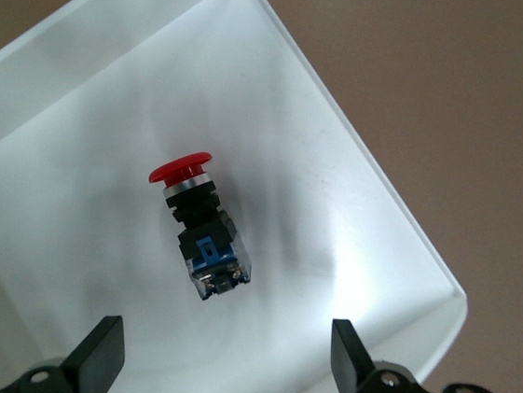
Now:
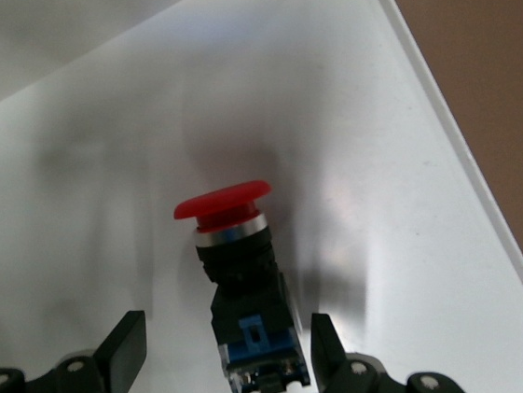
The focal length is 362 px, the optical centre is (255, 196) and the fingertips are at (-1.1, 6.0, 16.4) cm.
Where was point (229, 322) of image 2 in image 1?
[190, 244]
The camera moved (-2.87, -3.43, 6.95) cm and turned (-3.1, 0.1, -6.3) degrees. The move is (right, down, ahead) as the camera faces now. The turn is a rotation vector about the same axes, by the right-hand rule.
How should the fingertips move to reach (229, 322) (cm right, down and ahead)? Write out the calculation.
Same point in image 1: (190, 244)
Lens distortion: small
Corrected for the turn = (190, 244) rotated by (3.1, -0.1, 6.3) degrees = (186, 217)
Shift in y = 217 − 322 = -105 px
Pixels from centre = 217 − 196 = 21 px
Depth = (focal length × move down − pixels from centre × move ahead) / shift = (362 × (-3.43) − 21 × 6.95) / (-105) = (-1241.66 − 145.95) / (-105) = -1387.61 / (-105) = 13.2 cm
Right of the camera = (x − centre x) × depth / focal length = (229 − 255) × 13.2 / 362 = -0.9 cm
Down from the camera = (y − centre y) × depth / focal length = (322 − 196) × 13.2 / 362 = 4.6 cm
Offset = (right, down, depth) − fingertips = (-0.9, 4.6, 13.2) − (-1.1, 6.0, 16.4) = (0.2, -1.4, -3.2) cm
Between the fingers? maybe
